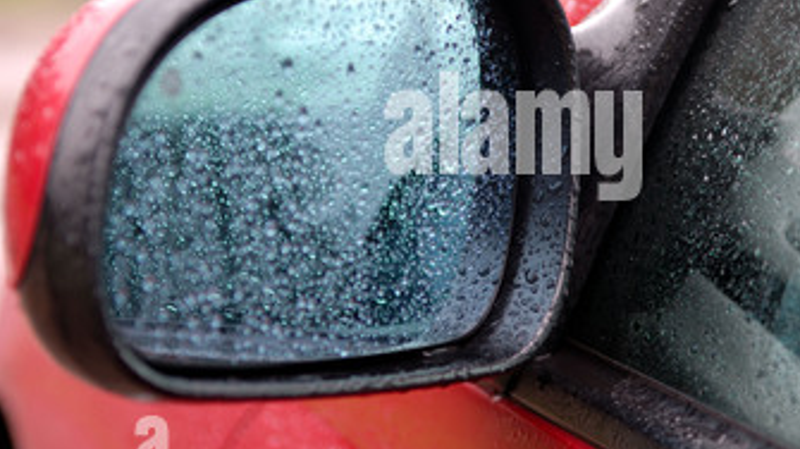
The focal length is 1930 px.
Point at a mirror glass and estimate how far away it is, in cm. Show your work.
Position in the image: (314, 177)
Edge pixels: (118, 330), (505, 29)
Span in pixels = √((505 - 118)² + (330 - 29)²) = 490 px
True span ≈ 18.5 cm
Depth = focal length × true span / span in pixels = 1930 × 18.5 / 490 = 72.9 cm
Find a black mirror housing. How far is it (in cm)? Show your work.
Position in the image: (139, 58)
Edge pixels: (25, 268), (574, 87)
Span in pixels = √((574 - 25)² + (268 - 87)²) = 578 px
True span ≈ 20.2 cm
Depth = focal length × true span / span in pixels = 1930 × 20.2 / 578 = 67.4 cm
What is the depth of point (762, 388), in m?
0.727
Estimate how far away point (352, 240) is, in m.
0.742
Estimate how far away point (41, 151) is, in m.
0.616
